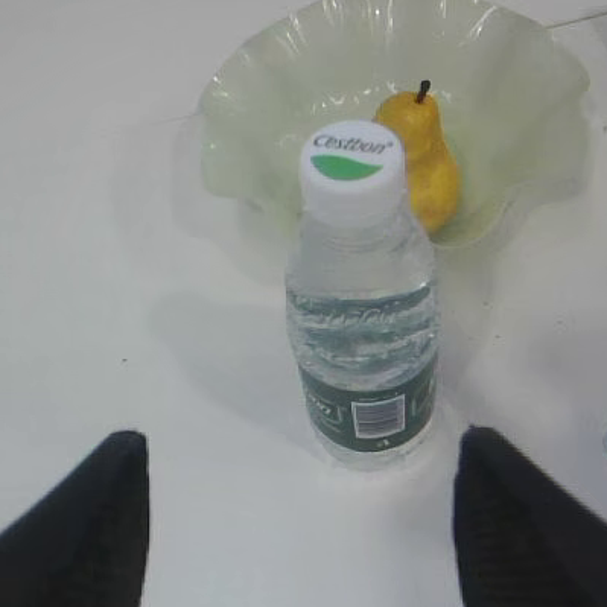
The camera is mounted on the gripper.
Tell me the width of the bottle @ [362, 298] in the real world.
About 52 millimetres.
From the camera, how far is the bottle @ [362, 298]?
About 249 millimetres.
